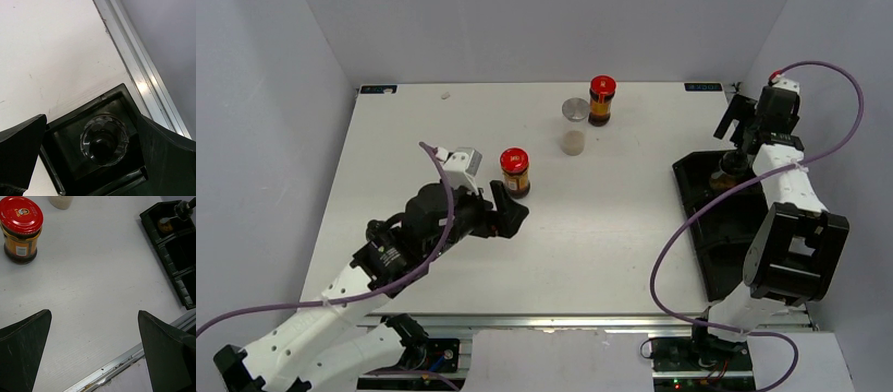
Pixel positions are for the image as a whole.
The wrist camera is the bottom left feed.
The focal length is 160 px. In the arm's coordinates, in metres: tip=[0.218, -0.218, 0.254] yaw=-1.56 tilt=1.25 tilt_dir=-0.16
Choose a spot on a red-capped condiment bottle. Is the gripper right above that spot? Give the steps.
Red-capped condiment bottle: pixel (20, 230)
Where the gripper would land: (47, 333)
Offset right in the picture ≈ -0.080 m
Offset up in the picture ≈ 0.141 m
Picture right, in the arm's axes = (cos(yaw), sin(yaw)) = (cos(-1.56), sin(-1.56)) = (0.011, -1.000)
Picture up, in the arm's axes = (-sin(yaw), cos(yaw)) = (1.000, 0.011)
Move = offset right · picture right + offset up · picture up = -0.080 · (0.011, -1.000) + 0.141 · (1.000, 0.011) = (0.140, 0.082) m
New position = tip + move = (0.218, -0.218) + (0.140, 0.082) = (0.358, -0.136) m
Distance to move = √(0.140² + 0.082²) = 0.162 m
Lined up (within 0.02 m)? 0.162 ≥ 0.02, so no
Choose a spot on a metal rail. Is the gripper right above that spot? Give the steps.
Metal rail: pixel (135, 353)
Where the gripper would land: (47, 333)
Offset right in the picture ≈ 0.235 m
Offset up in the picture ≈ -0.042 m
Picture right, in the arm's axes = (cos(yaw), sin(yaw)) = (cos(-1.56), sin(-1.56)) = (0.011, -1.000)
Picture up, in the arm's axes = (-sin(yaw), cos(yaw)) = (1.000, 0.011)
Move = offset right · picture right + offset up · picture up = 0.235 · (0.011, -1.000) + (-0.042) · (1.000, 0.011) = (-0.039, -0.235) m
New position = tip + move = (0.218, -0.218) + (-0.039, -0.235) = (0.179, -0.453) m
Distance to move = √((-0.039)² + (-0.235)²) = 0.238 m
Lined up (within 0.02 m)? 0.238 ≥ 0.02, so no
